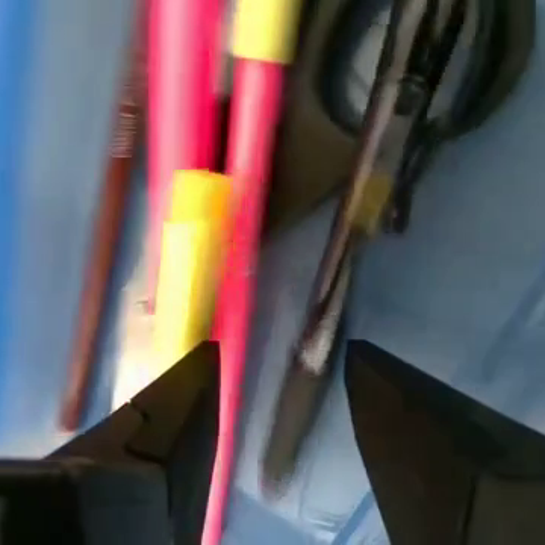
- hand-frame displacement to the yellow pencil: left: 20 millimeters, then up: 25 millimeters, then back: 5 millimeters
